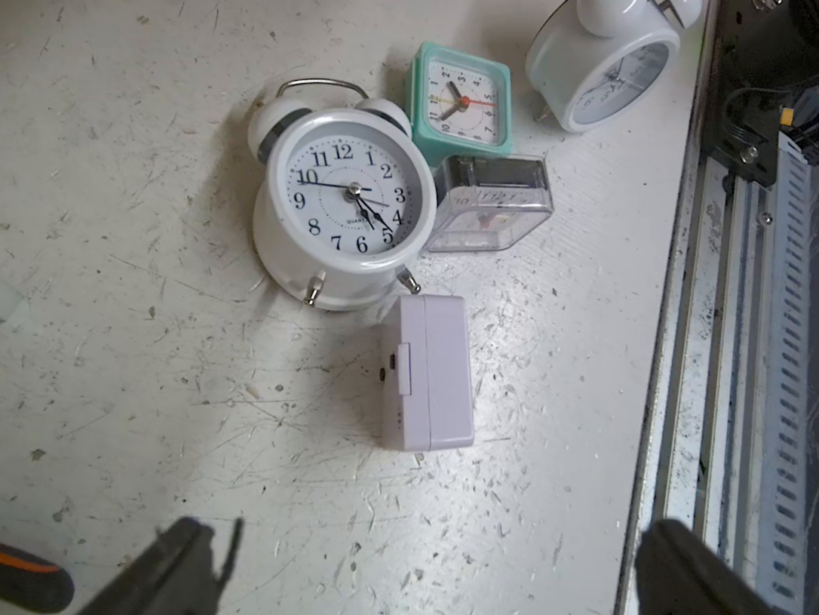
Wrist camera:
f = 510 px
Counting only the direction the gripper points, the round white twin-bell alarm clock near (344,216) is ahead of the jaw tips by 16 cm.
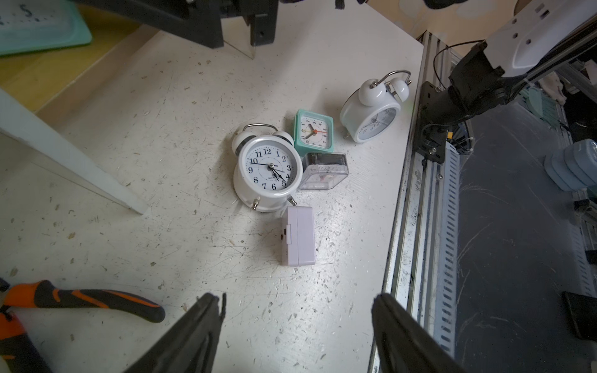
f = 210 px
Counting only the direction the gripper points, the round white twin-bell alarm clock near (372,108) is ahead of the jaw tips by 25 cm.
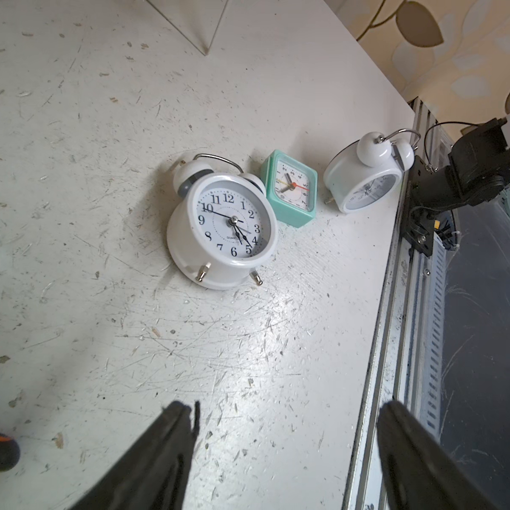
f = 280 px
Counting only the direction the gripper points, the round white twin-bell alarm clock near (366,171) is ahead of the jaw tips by 25 cm.
